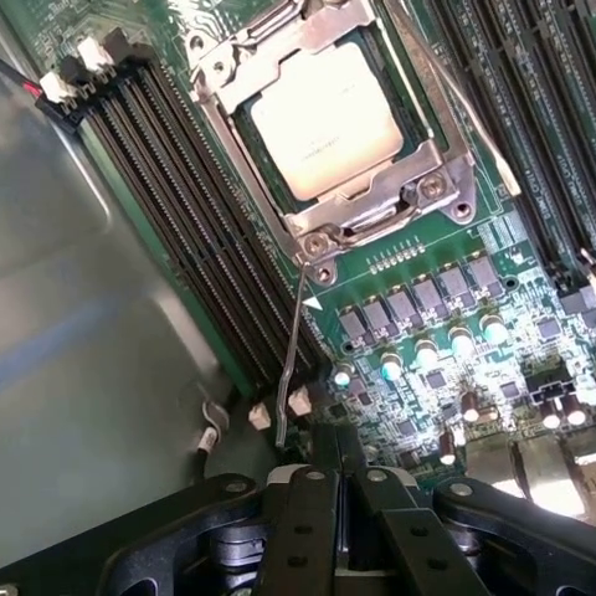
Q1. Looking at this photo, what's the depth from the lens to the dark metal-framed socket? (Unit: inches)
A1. ~6.4 inches.

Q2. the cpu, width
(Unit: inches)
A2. ~1.7 inches.

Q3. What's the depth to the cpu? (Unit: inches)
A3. ~6.4 inches.

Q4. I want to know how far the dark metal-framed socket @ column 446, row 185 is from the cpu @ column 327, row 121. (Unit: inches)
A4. ~1.8 inches.

